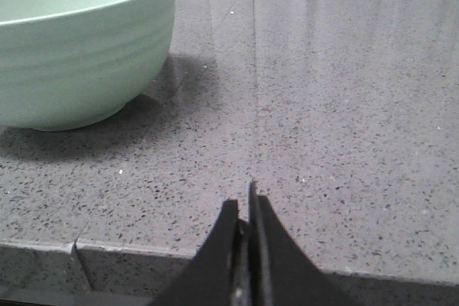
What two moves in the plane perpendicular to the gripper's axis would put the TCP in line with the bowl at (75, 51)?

Left 96 mm and up 35 mm

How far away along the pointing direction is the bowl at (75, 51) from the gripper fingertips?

Around 115 mm

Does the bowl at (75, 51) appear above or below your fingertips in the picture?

Above

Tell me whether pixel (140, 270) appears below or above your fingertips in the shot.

Below

